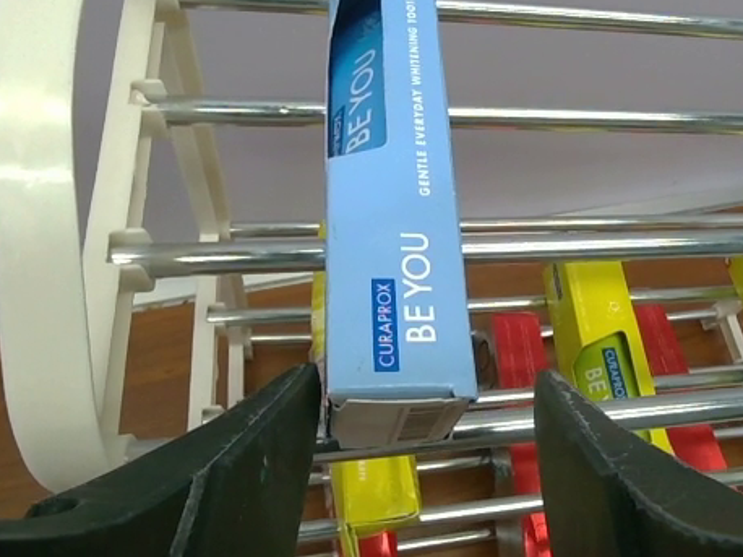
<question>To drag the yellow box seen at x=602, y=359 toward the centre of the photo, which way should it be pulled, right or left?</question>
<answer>left</answer>
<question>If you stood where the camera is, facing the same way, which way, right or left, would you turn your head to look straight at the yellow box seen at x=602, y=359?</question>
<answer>right</answer>
